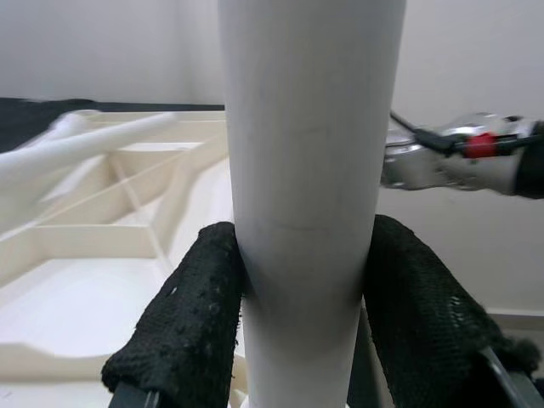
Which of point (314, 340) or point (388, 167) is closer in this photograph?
point (314, 340)

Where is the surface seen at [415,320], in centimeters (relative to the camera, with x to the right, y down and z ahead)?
(2.6, 2.1, 6.4)

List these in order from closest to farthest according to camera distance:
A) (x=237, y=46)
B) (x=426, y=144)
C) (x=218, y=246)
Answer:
(x=237, y=46) → (x=218, y=246) → (x=426, y=144)

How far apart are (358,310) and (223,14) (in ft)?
0.251

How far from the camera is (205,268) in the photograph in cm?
7.2

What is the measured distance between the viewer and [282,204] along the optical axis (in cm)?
6.8

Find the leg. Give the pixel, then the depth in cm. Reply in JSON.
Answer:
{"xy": [309, 170], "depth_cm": 6.4}

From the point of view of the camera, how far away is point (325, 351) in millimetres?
90

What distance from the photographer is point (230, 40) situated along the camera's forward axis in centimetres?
6.1

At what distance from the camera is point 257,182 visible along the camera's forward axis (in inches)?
2.71

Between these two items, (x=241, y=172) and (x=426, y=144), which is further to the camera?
(x=426, y=144)

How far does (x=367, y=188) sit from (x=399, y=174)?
0.283 m

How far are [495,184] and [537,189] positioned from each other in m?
0.029

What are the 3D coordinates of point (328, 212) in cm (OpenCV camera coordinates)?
(1.1, 0.1, 6.9)

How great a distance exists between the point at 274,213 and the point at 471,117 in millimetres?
302

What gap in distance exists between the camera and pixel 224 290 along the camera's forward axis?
70 millimetres

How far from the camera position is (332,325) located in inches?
3.37

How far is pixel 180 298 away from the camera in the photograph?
6.3 centimetres
